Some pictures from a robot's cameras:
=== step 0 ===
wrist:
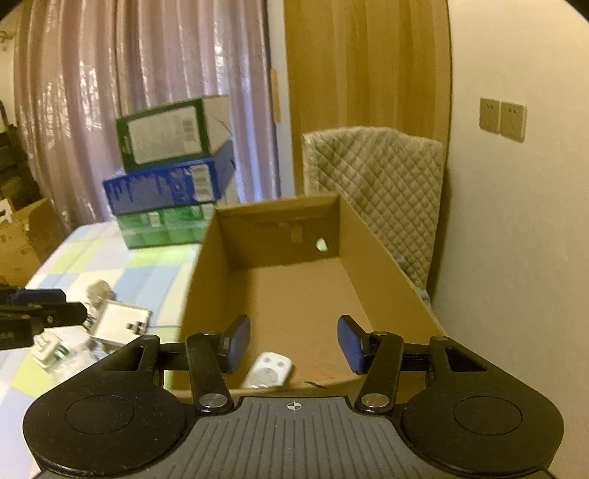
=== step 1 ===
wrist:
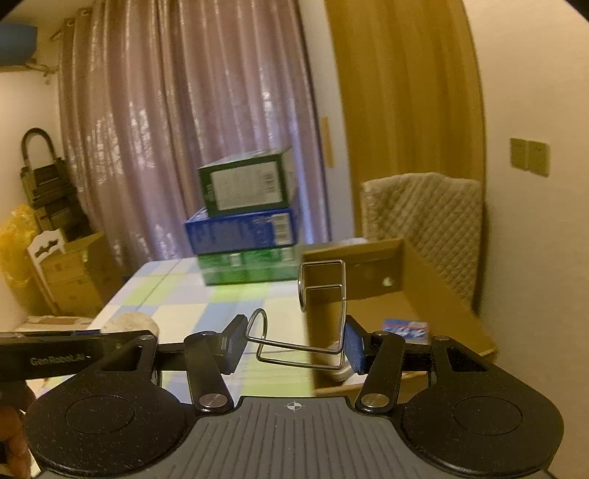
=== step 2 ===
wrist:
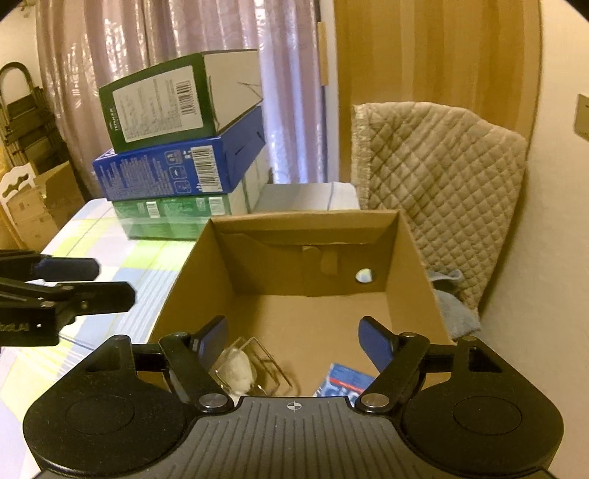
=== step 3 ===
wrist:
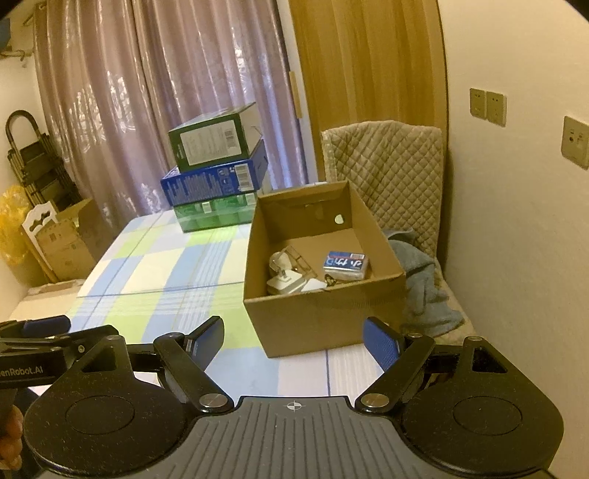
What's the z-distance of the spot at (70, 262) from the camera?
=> Roughly 118.6cm from the viewpoint.
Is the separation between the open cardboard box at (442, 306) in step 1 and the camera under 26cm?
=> No.
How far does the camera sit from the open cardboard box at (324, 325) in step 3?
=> 36.8cm from the camera.
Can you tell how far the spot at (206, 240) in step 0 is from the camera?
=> I'd estimate 36.2cm.
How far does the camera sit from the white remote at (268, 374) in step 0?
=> 28.9cm.
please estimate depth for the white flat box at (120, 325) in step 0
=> Roughly 37.2cm.
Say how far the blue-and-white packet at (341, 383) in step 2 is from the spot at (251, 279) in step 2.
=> My estimate is 17.6cm.
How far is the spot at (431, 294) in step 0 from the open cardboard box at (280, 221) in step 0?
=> That's roughly 78.0cm.
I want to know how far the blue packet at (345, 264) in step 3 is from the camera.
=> Roughly 51.2cm.
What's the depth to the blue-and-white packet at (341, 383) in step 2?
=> Estimated at 23.7cm.
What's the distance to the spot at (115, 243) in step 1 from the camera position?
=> About 177.0cm from the camera.
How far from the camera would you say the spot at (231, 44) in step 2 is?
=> Looks like 100.6cm.
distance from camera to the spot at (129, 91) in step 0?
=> Looks like 112.6cm.
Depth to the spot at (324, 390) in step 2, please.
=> The depth is 23.5cm.
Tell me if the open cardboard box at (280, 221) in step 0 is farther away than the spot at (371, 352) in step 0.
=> Yes.
